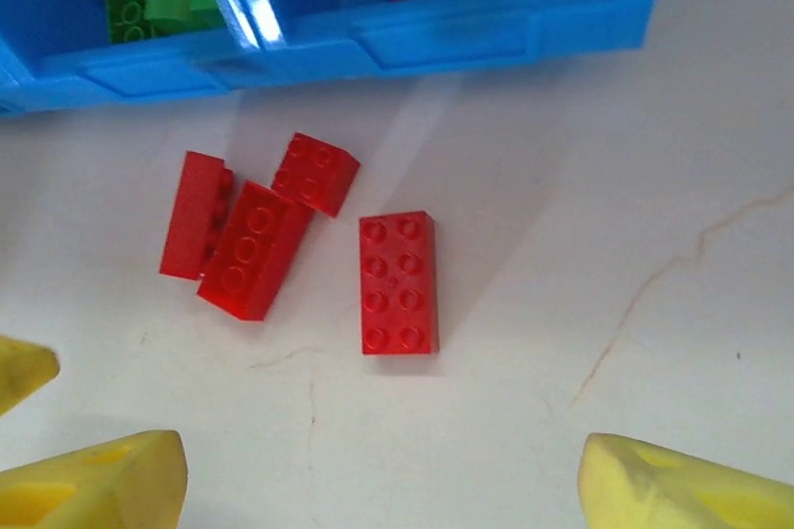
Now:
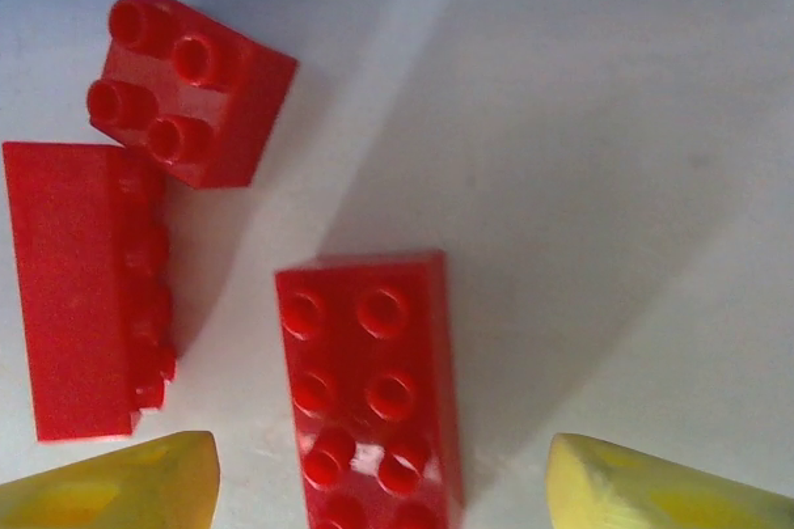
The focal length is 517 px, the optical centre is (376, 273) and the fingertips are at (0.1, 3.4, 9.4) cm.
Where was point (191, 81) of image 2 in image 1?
[321, 165]
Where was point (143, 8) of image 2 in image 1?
[303, 141]
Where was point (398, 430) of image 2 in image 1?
[412, 280]
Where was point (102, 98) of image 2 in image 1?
[280, 174]
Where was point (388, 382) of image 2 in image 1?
[409, 257]
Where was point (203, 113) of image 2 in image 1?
[323, 179]
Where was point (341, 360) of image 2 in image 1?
[387, 250]
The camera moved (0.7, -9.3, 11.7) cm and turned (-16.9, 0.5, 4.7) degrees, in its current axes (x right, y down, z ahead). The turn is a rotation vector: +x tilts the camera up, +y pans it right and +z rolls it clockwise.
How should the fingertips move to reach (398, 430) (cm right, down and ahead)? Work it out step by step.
Match in image 1: (412, 280)
Lens distortion: small
Without the rotation = (412, 280) rotated by (16.9, -0.5, -4.7) degrees = (403, 121)
Disparity in y = 121 − 430 = -309 px
Pixels from centre = 121 − 273 = -152 px
Depth = (focal length × move down − pixels from centre × move ahead) / disparity = (517 × (-9.3) − (-152) × 11.7) / (-309) = (-4808.1 − (-1778.4)) / (-309) = -3029.7 / (-309) = 9.8 cm
Right of the camera = (x − centre x) × depth / focal length = (398 − 376) × 9.8 / 517 = 0.4 cm
Down from the camera = (y − centre y) × depth / focal length = (430 − 273) × 9.8 / 517 = 3.0 cm
From the fingertips = (right, down, depth) − fingertips = (0.4, 3.0, 9.8) − (0.1, 3.4, 9.4) = (0.3, -0.4, 0.4) cm
Between the fingers? maybe
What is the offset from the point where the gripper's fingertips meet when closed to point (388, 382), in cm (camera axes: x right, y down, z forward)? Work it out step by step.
Match in image 1: (409, 257)
Lens distortion: small
Without the rotation = (409, 257) rotated by (16.9, -0.5, -4.7) degrees = (398, 96)
Disparity in y = 96 − 382 = -286 px
Pixels from centre = 96 − 273 = -177 px
Depth = (focal length × move down − pixels from centre × move ahead) / disparity = (517 × (-9.3) − (-177) × 11.7) / (-286) = (-4808.1 − (-2070.9)) / (-286) = -2737.2 / (-286) = 9.6 cm
Right of the camera = (x − centre x) × depth / focal length = (388 − 376) × 9.6 / 517 = 0.2 cm
Down from the camera = (y − centre y) × depth / focal length = (382 − 273) × 9.6 / 517 = 2.0 cm
From the fingertips = (right, down, depth) − fingertips = (0.2, 2.0, 9.6) − (0.1, 3.4, 9.4) = (0.1, -1.4, 0.2) cm
Between the fingers? maybe
